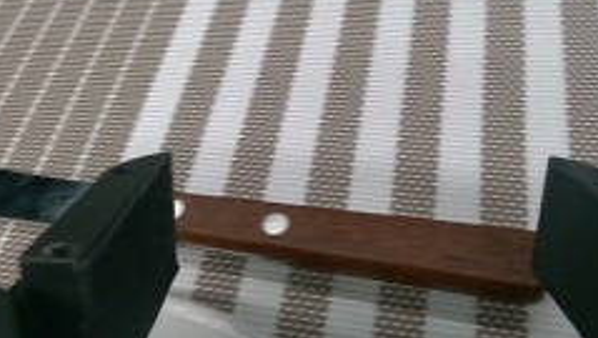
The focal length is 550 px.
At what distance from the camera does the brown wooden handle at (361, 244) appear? approximately 12.9 cm
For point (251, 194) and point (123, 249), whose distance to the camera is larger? point (251, 194)
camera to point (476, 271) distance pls approximately 12.3 cm
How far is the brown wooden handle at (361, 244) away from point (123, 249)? approximately 6.7 cm
